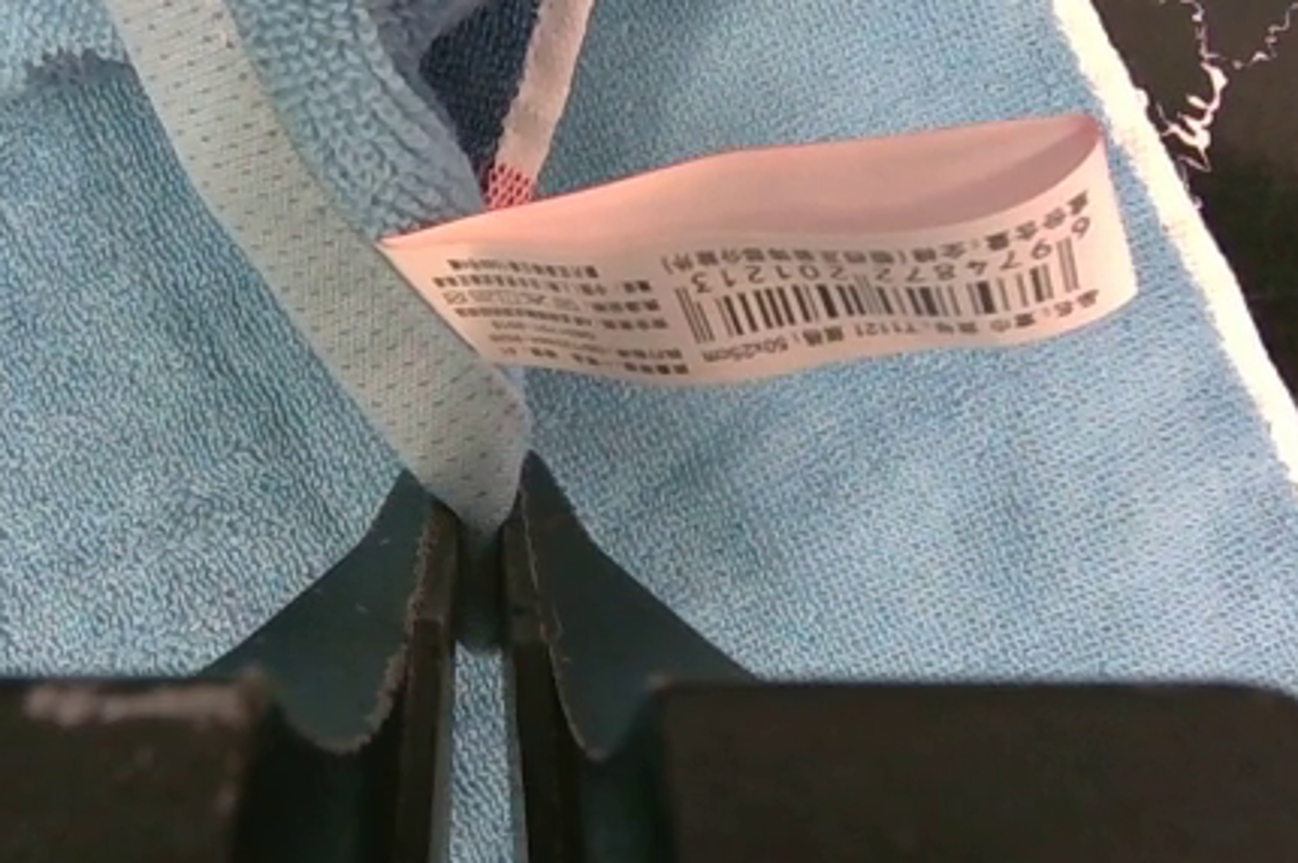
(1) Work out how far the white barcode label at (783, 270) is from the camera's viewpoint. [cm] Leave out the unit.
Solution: 8.9
